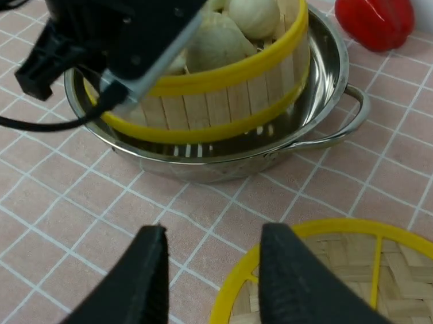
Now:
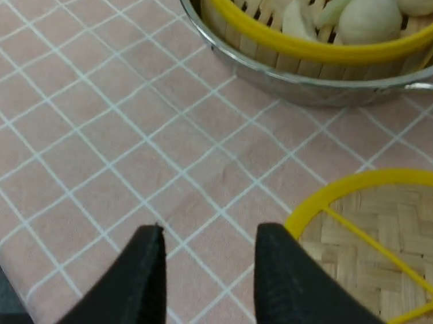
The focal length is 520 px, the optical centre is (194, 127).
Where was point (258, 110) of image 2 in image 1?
[171, 197]
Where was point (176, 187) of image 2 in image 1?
hidden
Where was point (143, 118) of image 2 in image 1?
[62, 231]
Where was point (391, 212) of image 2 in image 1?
hidden
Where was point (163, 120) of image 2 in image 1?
[82, 229]
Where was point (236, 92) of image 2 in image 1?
[147, 184]
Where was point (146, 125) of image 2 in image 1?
[66, 238]
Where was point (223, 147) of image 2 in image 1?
hidden
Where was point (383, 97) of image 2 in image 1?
[278, 160]
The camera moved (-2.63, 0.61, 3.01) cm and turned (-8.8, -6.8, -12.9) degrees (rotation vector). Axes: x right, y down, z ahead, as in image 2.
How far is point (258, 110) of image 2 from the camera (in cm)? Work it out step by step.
Match in image 1: (171, 197)
Lens distortion: small
Corrected for the turn = (171, 197) rotated by (8.8, 6.8, 12.9) degrees = (226, 117)
Parallax in x = 226 - 258 = -32 px
Pixels from centre = 226 - 194 = 32 px
Depth = (focal length · move right - pixels from centre · move ahead) / parallax = (520 · (-2.63) - 32 · 3.01) / (-32) = (-1367.6 - 96.32) / (-32) = -1463.92 / (-32) = 45.7 cm
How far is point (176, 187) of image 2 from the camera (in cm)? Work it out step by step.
Match in image 1: hidden, so can't triangulate
Depth by eye ≈ 41.0 cm
